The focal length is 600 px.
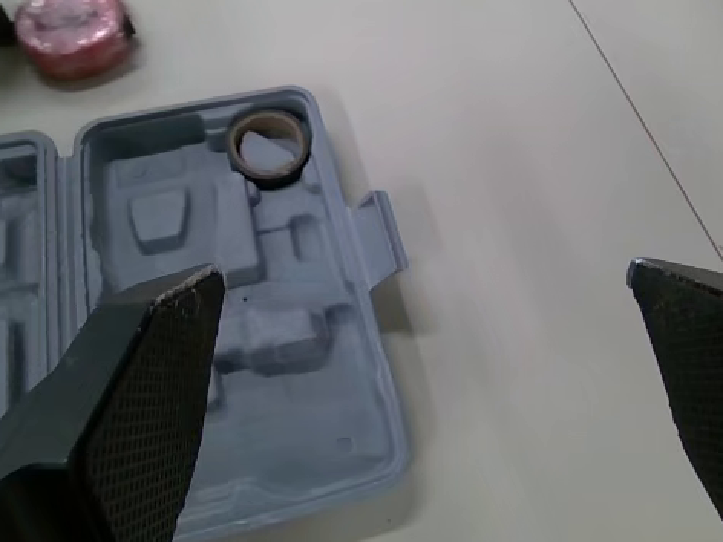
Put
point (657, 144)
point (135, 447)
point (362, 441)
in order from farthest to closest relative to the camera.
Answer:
point (657, 144), point (362, 441), point (135, 447)

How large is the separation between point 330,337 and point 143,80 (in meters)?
0.19

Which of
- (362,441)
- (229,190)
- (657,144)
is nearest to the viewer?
(362,441)

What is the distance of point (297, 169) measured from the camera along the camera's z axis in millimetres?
297

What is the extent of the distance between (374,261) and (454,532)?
115 mm

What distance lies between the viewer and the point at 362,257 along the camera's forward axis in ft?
0.88

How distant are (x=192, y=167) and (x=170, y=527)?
0.25 metres

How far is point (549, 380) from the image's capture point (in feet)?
0.89

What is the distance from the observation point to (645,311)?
0.10 metres

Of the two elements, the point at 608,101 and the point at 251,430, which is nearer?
the point at 251,430

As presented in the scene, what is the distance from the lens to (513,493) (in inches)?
9.82

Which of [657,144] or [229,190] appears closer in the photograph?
[229,190]

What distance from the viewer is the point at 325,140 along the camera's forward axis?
299 mm

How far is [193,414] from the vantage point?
0.09 m

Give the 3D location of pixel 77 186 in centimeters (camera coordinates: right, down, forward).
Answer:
(-13.6, -4.1, 28.7)

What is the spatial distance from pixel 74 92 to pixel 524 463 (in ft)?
0.99

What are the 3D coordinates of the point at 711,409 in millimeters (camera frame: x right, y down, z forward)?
(47, 19, 79)

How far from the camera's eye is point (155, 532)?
7.4 cm

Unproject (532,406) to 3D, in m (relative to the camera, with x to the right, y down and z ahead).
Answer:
(0.075, 0.060, 0.265)

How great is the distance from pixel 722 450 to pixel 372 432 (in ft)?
0.60

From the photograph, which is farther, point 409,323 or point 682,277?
point 409,323

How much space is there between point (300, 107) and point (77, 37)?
13.5 centimetres

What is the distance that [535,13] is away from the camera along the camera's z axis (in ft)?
1.22
